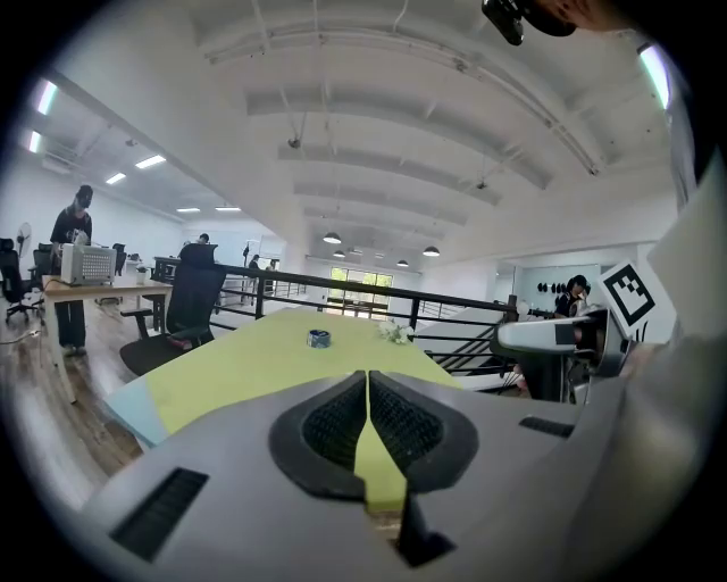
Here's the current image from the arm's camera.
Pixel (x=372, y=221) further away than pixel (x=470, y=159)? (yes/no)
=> yes
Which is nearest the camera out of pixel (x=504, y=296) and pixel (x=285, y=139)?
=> pixel (x=285, y=139)
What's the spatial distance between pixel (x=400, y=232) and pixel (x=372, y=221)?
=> 1.14 metres
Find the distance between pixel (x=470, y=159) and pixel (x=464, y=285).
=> 3.61 metres
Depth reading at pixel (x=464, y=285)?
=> 4.98 metres
